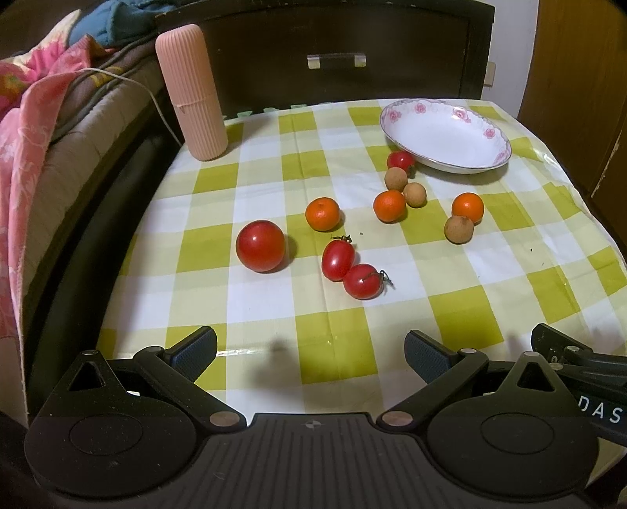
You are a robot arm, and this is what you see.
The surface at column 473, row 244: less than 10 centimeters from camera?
no
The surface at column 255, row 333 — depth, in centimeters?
Looks like 22.4 centimeters.
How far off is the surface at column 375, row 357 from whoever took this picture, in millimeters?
The depth is 207 millimeters.
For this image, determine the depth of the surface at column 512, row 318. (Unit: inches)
It's about 8.3 inches away.
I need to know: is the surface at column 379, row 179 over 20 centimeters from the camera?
yes
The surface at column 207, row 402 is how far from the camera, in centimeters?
About 6.6 centimeters from the camera.
